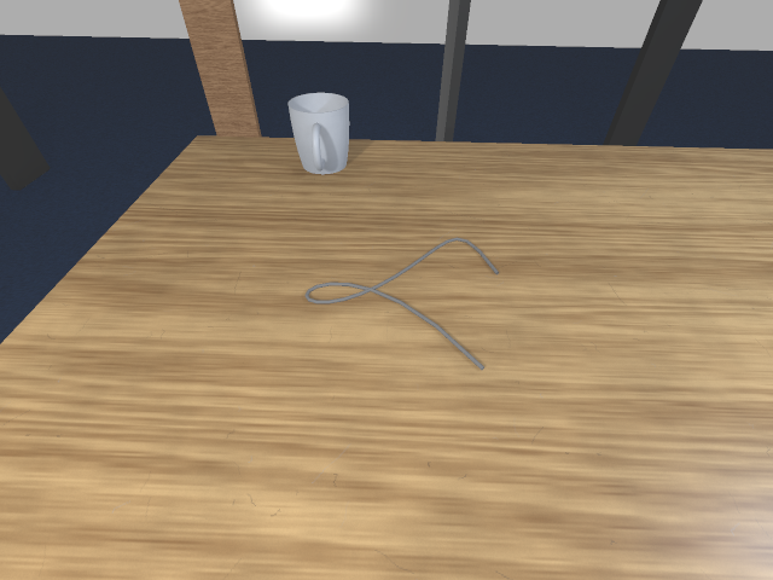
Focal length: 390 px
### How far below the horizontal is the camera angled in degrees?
~43°

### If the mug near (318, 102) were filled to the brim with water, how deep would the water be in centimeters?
~8.0 centimetres

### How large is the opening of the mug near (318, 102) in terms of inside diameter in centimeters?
~7.5 centimetres

